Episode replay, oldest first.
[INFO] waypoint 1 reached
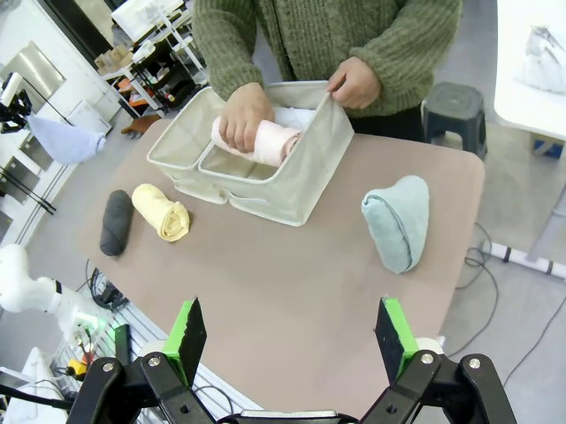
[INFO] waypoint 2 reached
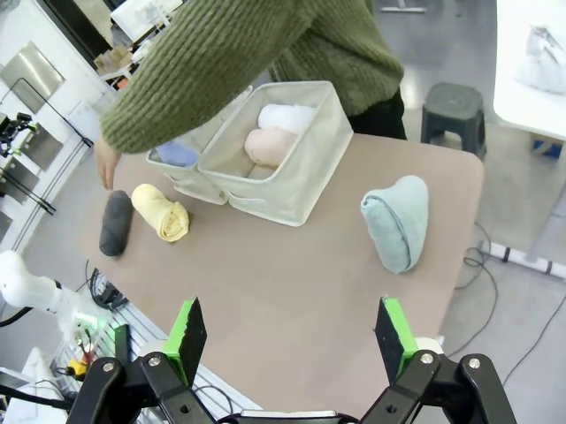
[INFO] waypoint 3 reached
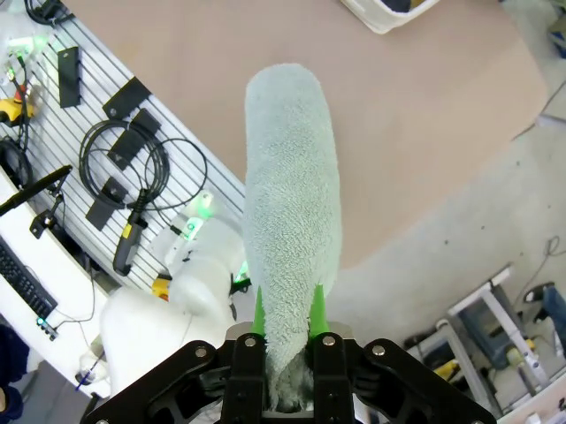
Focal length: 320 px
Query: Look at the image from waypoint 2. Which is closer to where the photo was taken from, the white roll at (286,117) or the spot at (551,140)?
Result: The white roll at (286,117) is nearer the lens.
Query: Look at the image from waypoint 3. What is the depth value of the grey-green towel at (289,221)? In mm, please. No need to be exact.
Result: 147 mm, roughly.
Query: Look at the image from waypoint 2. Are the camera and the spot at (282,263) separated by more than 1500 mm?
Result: no
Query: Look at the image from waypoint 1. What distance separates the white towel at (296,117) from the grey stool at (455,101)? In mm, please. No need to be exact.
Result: Around 1003 mm, point to point.
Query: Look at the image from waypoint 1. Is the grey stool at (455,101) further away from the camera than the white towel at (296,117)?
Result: yes
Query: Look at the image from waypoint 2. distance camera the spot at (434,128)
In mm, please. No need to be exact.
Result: Roughly 1361 mm from the viewpoint.
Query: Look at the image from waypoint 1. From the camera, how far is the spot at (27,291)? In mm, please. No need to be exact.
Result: The camera is 724 mm from the spot at (27,291).
